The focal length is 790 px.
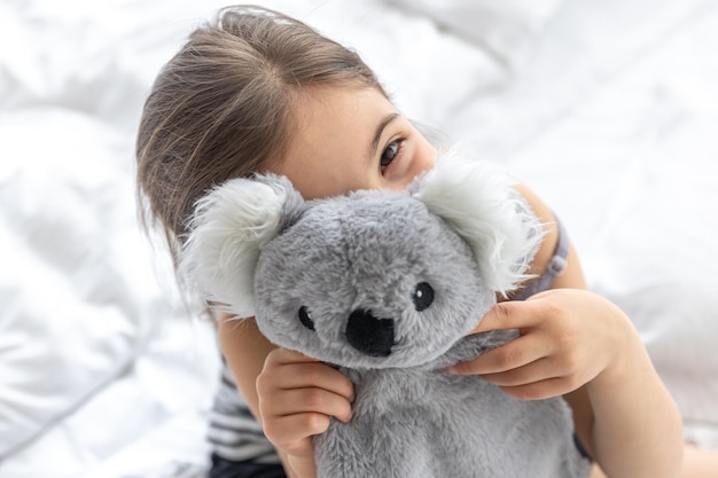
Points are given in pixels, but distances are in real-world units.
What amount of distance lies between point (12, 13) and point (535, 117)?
0.83 metres

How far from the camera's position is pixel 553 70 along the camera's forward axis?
4.56 feet

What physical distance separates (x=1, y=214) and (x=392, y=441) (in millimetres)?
686

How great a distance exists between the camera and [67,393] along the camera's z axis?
0.99m

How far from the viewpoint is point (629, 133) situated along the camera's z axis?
1209 millimetres

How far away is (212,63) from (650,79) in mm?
863

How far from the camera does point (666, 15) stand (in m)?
1.40

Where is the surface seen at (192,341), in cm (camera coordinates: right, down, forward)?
(-23, 14, 107)

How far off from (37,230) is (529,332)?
706mm

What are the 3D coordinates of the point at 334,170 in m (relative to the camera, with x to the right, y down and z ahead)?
(-0.02, -0.05, 0.61)

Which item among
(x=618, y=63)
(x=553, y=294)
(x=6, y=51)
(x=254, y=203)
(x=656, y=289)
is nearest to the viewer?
(x=254, y=203)

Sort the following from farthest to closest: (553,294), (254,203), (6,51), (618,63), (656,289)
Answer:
(618,63) > (6,51) > (656,289) > (553,294) > (254,203)

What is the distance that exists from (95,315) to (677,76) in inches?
37.5

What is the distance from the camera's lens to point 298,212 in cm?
55

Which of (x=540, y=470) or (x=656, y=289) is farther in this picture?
(x=656, y=289)

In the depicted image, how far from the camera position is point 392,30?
1293 mm

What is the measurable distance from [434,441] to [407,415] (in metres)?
0.03

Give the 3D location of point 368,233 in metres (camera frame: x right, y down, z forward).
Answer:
(0.01, 0.00, 0.50)

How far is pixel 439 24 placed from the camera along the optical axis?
4.46 ft

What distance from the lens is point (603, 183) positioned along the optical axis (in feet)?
3.67

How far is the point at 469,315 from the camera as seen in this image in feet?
1.74

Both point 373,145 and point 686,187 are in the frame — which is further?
point 686,187

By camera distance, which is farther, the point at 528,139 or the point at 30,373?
the point at 528,139
